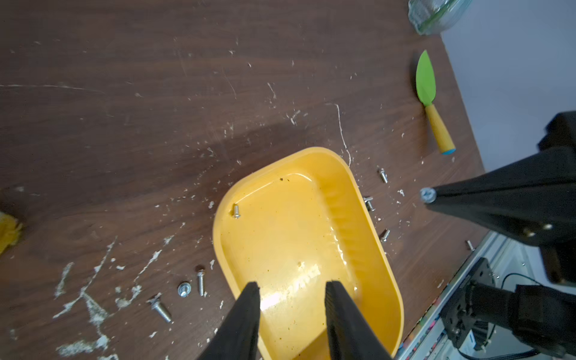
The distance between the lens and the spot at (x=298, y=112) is 29.2 centimetres.
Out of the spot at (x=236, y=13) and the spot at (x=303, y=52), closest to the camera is the spot at (x=236, y=13).
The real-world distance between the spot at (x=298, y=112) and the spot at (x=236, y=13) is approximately 14.3 centimetres.
